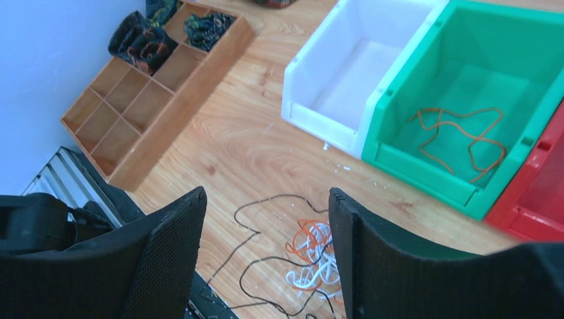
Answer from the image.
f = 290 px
<question>Please indicate whether the gripper jaws are to the right or left of the wooden organiser at pixel <128, 116> in the image.</question>
<answer>right</answer>
<question>In this wrist-camera shot, is the wooden organiser at pixel <128, 116> to the right or the left of the white bin at pixel <345, 66>?</question>
<answer>left</answer>
<question>Against the white bin at pixel <345, 66>, is the wooden organiser at pixel <128, 116> down or up in the picture?</question>
<answer>down</answer>
